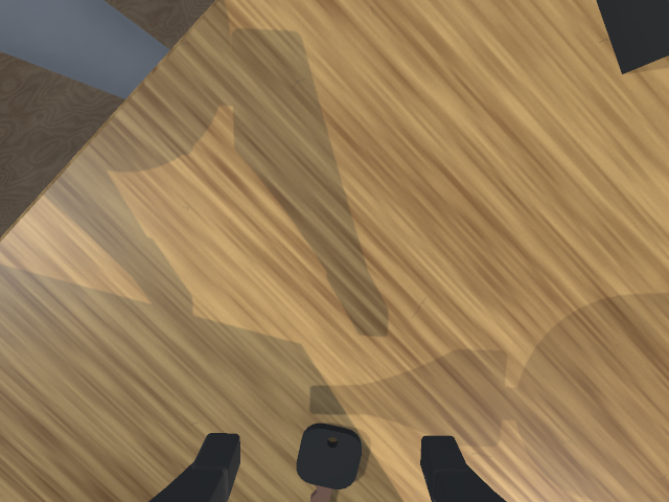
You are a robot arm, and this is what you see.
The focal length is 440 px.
Prompt: Would you say the key near (328, 459) is less than 7 centimetres from the gripper's fingertips?
A: No B: Yes
Response: B

Prompt: Estimate how much forward motion is left before the fingertips come level with the spot at pixel (304, 222).
A: 1.4 centimetres B: 2.8 centimetres
Response: B

Prompt: How far in front of the end effector tip, along its axis, is the spot at pixel (536, 324)?
A: 3.8 centimetres B: 2.5 centimetres
Response: B

Prompt: is the spot at pixel (536, 324) on the gripper's right side
A: No B: Yes
Response: B

Prompt: Hey, is the spot at pixel (626, 134) within 20 centimetres of your fingertips right now?
A: Yes B: No
Response: A

Prompt: Tell me the sideways offset of the spot at pixel (304, 222) relative to the end effector. Use cm.
Response: Left 0.9 centimetres

Prompt: tell me up or down in the wrist image to point at the spot at pixel (304, 222)
A: up B: down
Response: A

